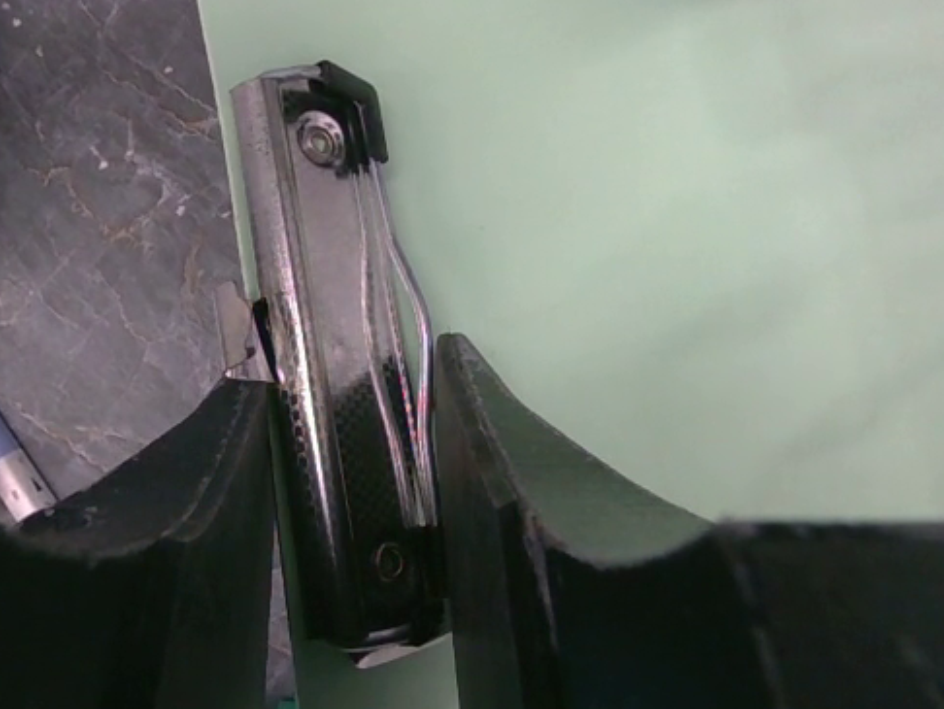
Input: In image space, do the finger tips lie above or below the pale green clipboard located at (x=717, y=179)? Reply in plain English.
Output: The finger tips appear below the pale green clipboard located at (x=717, y=179) in the photo.
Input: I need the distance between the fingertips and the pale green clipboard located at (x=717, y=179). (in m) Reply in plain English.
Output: approx 0.079 metres
